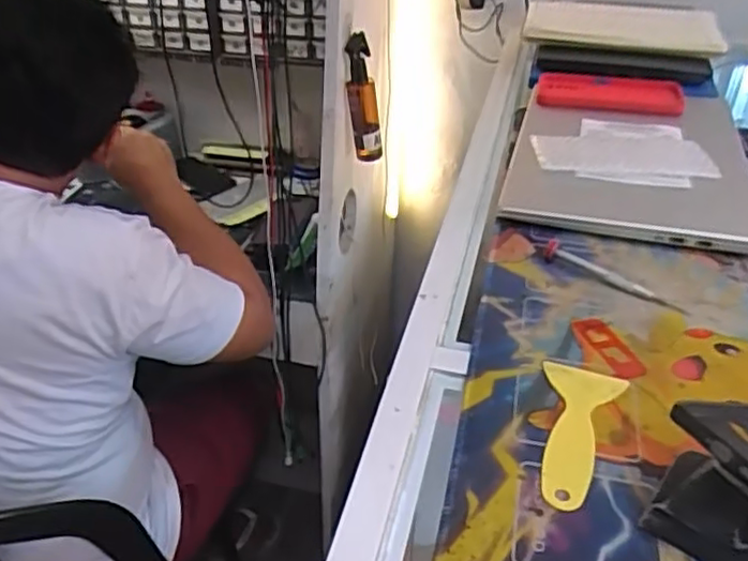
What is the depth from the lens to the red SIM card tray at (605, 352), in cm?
51.2
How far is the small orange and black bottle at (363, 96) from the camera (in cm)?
96.9
